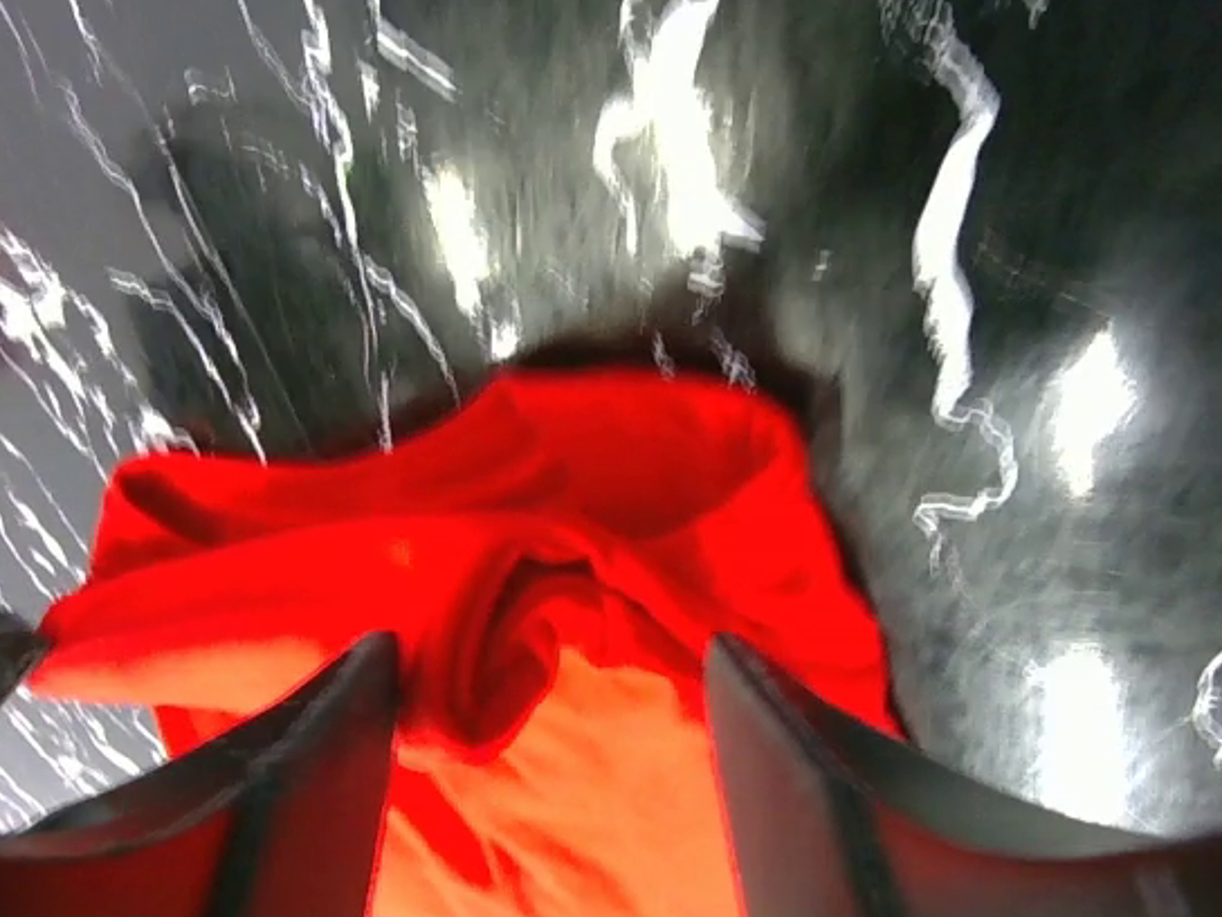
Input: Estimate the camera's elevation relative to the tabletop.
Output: 14.5 centimetres.
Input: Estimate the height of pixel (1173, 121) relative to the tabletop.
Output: 0.0 centimetres.
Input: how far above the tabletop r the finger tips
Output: 5.7 centimetres.
